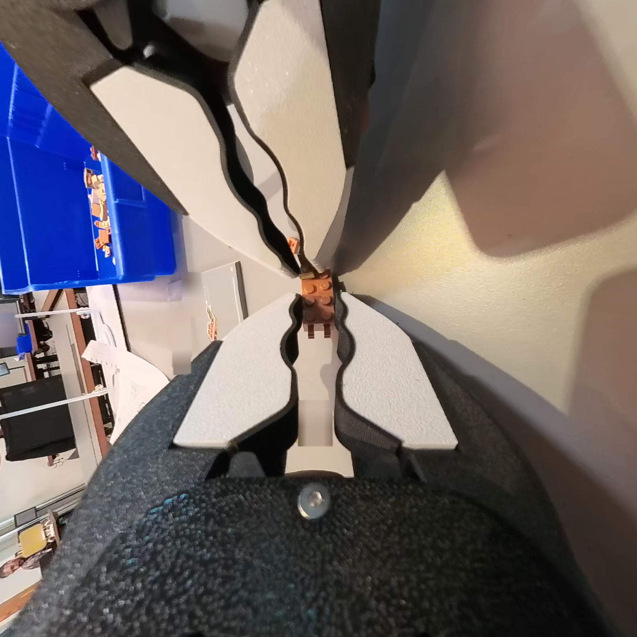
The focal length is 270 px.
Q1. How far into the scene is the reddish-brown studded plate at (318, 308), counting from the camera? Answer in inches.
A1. Around 5.3 in.

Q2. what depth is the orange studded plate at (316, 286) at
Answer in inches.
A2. The depth is 5.5 in.

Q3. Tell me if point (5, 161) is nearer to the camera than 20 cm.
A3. No.

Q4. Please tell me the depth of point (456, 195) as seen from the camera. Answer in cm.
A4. 10.7 cm.

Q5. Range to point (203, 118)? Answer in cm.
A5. Maybe 7.8 cm.

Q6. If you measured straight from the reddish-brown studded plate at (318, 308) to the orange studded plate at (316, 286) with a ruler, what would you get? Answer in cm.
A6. approx 1.4 cm

